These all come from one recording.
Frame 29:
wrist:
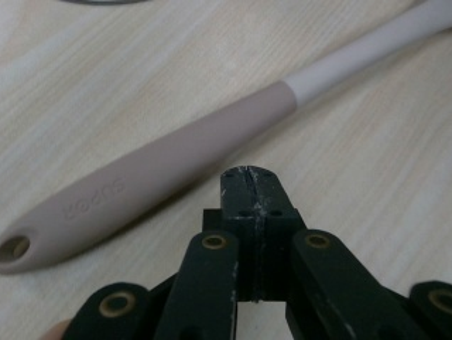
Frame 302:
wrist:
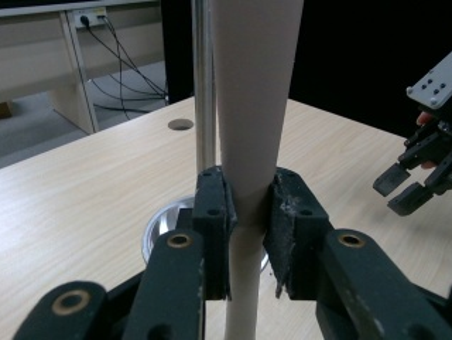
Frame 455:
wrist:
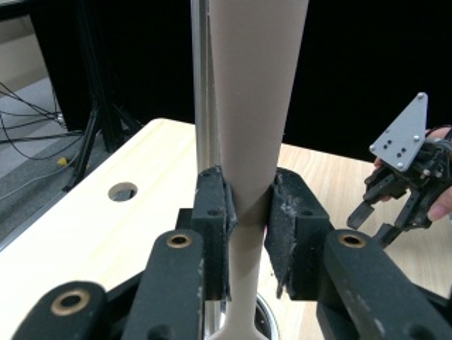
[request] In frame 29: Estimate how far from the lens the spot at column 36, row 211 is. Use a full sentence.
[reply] The z-distance from the camera to the spot at column 36, row 211 is 11.1 cm.
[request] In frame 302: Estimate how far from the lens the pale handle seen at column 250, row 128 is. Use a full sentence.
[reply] The camera sees the pale handle seen at column 250, row 128 at a depth of 8.0 cm.
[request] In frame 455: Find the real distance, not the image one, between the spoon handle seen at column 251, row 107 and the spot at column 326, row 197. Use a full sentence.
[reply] The estimated distance from the spot at column 326, row 197 to the spoon handle seen at column 251, row 107 is 48.3 cm.
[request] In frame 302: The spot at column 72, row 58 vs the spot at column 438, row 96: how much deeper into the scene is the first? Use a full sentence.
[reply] The spot at column 72, row 58 sits deeper in the scene than the spot at column 438, row 96, by 118.8 cm.
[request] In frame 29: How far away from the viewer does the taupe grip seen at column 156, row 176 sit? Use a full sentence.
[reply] The z-distance from the camera to the taupe grip seen at column 156, row 176 is 11.6 cm.
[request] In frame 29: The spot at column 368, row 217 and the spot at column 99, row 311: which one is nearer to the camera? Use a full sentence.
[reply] Between the spot at column 99, row 311 and the spot at column 368, row 217, the nearer to the camera turns out to be the spot at column 99, row 311.
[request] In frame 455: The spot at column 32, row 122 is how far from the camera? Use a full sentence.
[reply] The spot at column 32, row 122 appears at a camera distance of 186.5 cm.
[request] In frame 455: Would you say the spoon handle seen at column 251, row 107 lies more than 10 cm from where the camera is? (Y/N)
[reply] N.
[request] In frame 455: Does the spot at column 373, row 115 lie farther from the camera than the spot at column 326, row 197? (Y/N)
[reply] Y.
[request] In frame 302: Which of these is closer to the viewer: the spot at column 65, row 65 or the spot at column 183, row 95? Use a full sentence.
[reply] Looking at the spot at column 65, row 65 and the spot at column 183, row 95, the camera sits closer to the spot at column 65, row 65.
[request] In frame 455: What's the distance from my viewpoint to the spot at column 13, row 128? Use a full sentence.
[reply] The image puts the spot at column 13, row 128 at a depth of 181.2 cm.
